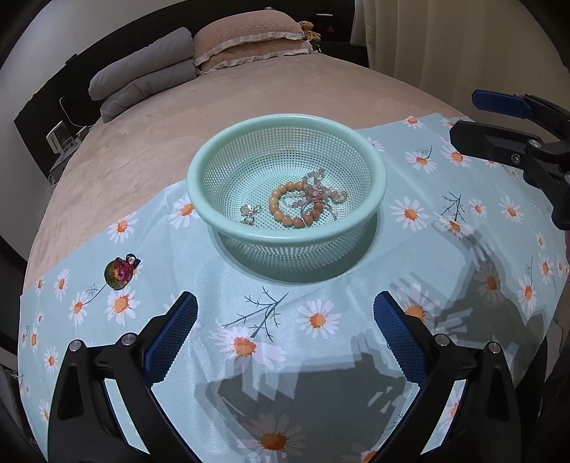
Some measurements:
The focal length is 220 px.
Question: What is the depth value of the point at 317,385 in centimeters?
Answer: 15.6

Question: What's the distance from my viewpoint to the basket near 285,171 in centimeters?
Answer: 31.3

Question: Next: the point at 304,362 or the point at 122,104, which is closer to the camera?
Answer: point at 304,362

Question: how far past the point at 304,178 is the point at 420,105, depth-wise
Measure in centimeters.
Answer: 17.2

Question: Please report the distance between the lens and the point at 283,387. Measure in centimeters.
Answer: 15.7

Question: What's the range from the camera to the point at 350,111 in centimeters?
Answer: 42.5

